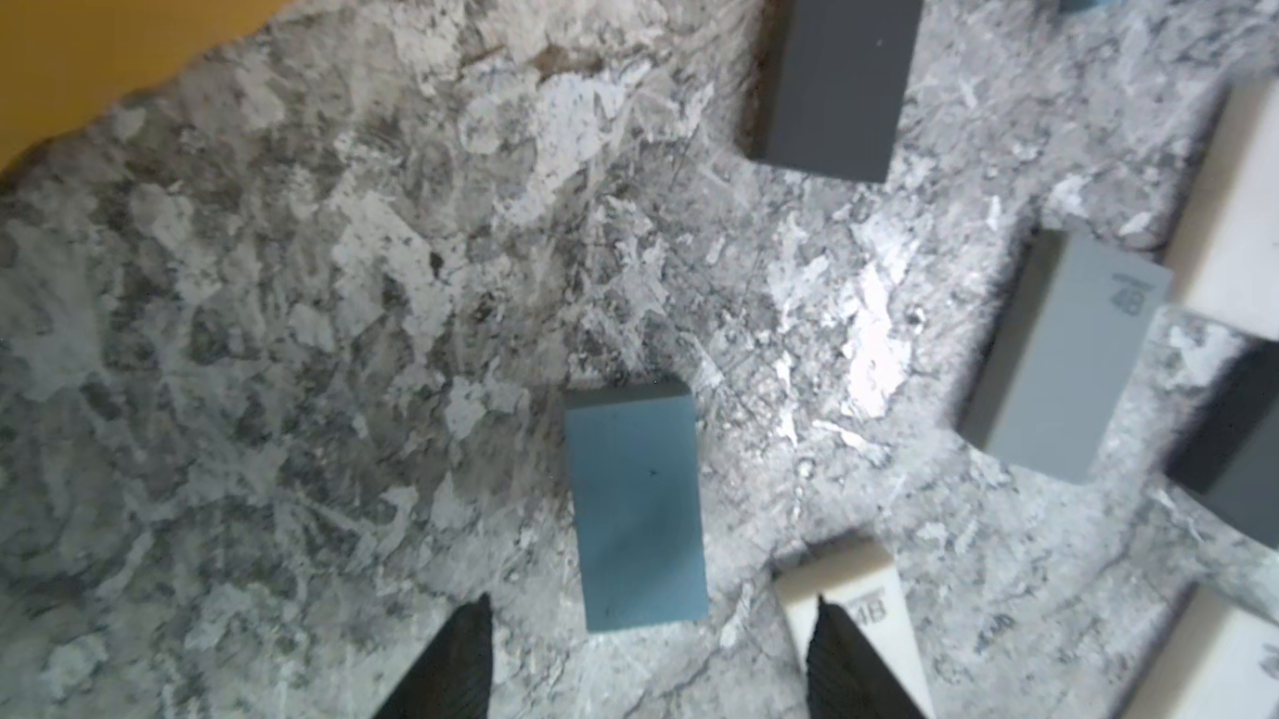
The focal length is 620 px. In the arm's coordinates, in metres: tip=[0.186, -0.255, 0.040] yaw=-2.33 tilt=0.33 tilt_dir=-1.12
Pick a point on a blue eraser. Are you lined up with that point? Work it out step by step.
Blue eraser: pixel (634, 504)
Where the gripper would land: (624, 543)
Error right in the image ≈ 0.002 m
Error up in the image ≈ 0.008 m
Image right, in the arm's axes = (cos(yaw), sin(yaw)) = (cos(-2.33), sin(-2.33)) = (-0.688, -0.725)
Image up, in the arm's axes = (-sin(yaw), cos(yaw)) = (0.725, -0.688)
Move = error right × image right + error up × image up = 0.002 × (-0.688, -0.725) + 0.008 × (0.725, -0.688) = (0.004, -0.007) m
Target = tip + move = (0.186, -0.255) + (0.004, -0.007) = (0.190, -0.262) m
Distance to move = √(0.004² + (-0.007)²) = 0.008 m
Lined up (within 0.02 m)? 0.008 < 0.02, so yes
